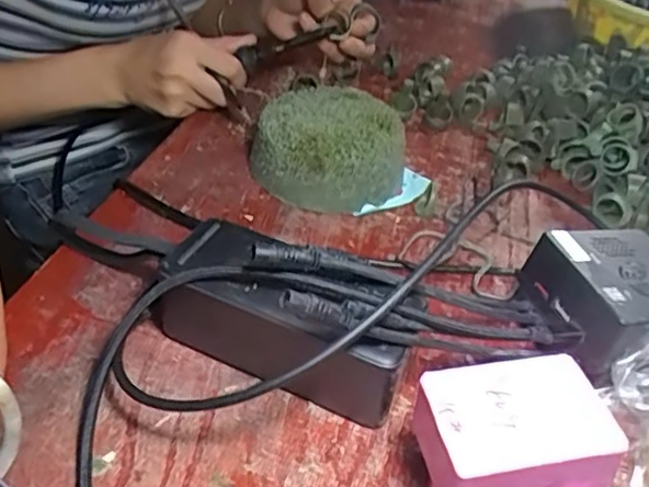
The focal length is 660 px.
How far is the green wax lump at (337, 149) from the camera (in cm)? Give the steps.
Edges: (250, 149), (405, 149)
Real size ≈ 10.9 cm
Size in the image = 405 - 250 = 155 px
Distance from the camera = focal length · real size / size in the image = 660 · 10.9 / 155 = 46.4 cm
